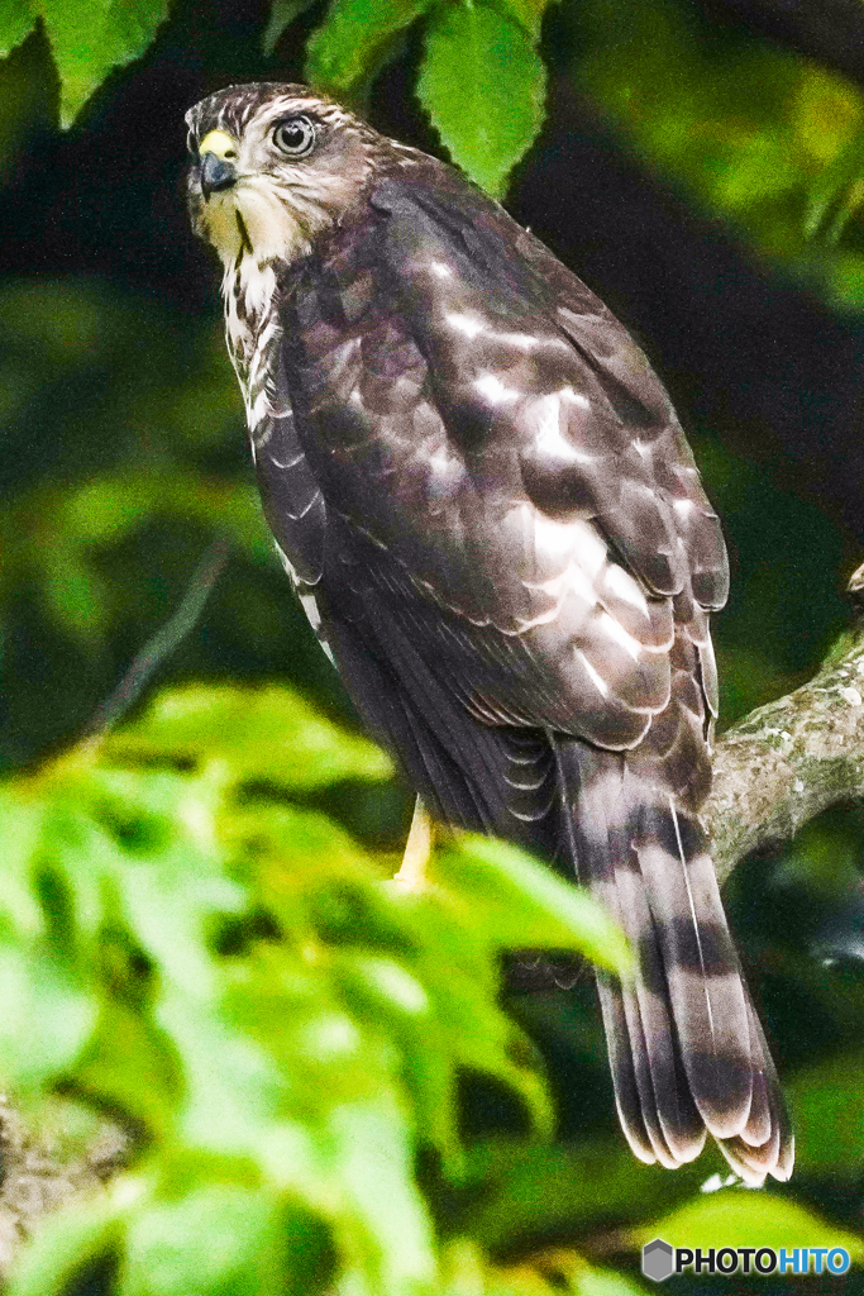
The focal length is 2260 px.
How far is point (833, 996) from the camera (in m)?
0.67
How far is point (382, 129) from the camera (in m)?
0.69
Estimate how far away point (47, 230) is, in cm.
67.4
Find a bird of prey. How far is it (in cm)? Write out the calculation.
Pixel: (497, 558)
Opposite edges: (280, 85), (769, 1173)
Size in the image = sqrt((769 - 280)**2 + (1173 - 85)**2) = 1193 px
True size ~ 32.7 cm
Distance = focal length * true size / size in the image = 2260 * 32.7 / 1193 = 61.9 cm
